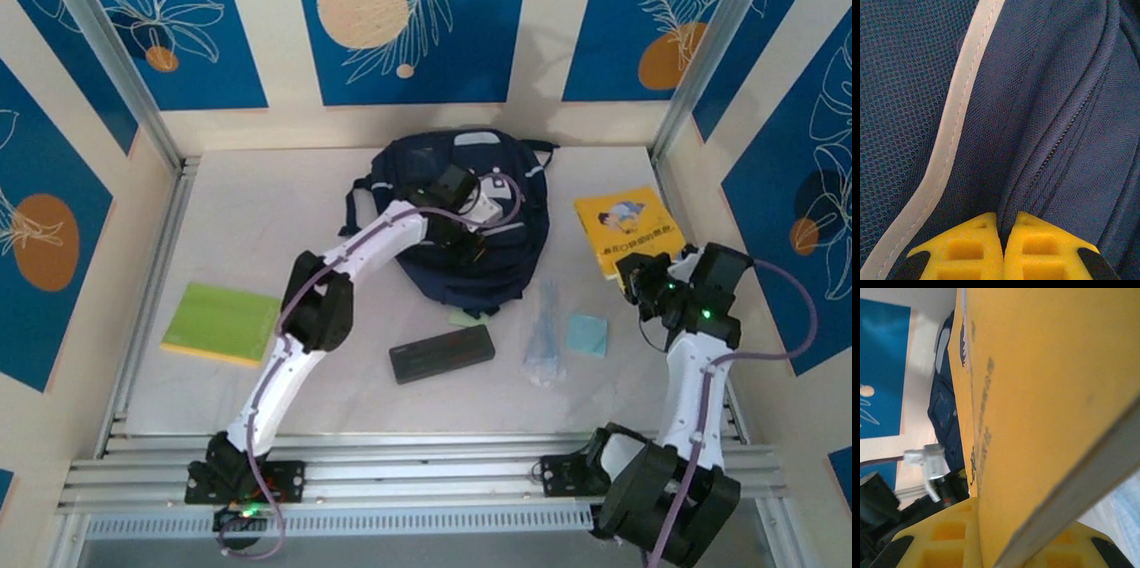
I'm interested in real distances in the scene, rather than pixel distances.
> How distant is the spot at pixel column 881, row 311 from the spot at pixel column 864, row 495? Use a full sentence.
Taking depth into account, the spot at pixel column 864, row 495 and the spot at pixel column 881, row 311 are 0.364 m apart.
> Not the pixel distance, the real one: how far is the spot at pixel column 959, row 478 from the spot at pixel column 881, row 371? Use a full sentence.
The straight-line distance between the spot at pixel column 959, row 478 and the spot at pixel column 881, row 371 is 0.374 m.
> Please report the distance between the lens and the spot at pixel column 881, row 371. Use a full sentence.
The camera sees the spot at pixel column 881, row 371 at a depth of 0.553 m.
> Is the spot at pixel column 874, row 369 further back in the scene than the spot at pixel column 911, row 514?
Yes.
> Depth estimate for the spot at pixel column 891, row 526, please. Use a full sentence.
The picture puts the spot at pixel column 891, row 526 at a depth of 0.322 m.
